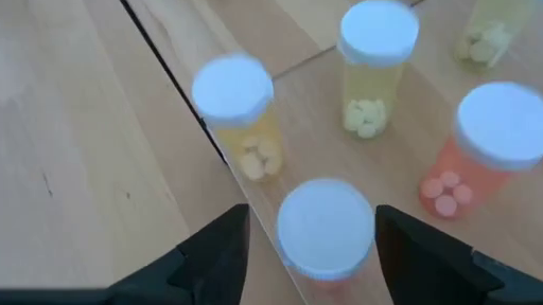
To reach the white cap near 327,217, the pink bottle near 503,138 would have to move horizontally in the image, toward the left.
The way the pink bottle near 503,138 must go, vertically in the frame, to land at the white cap near 327,217 is down.
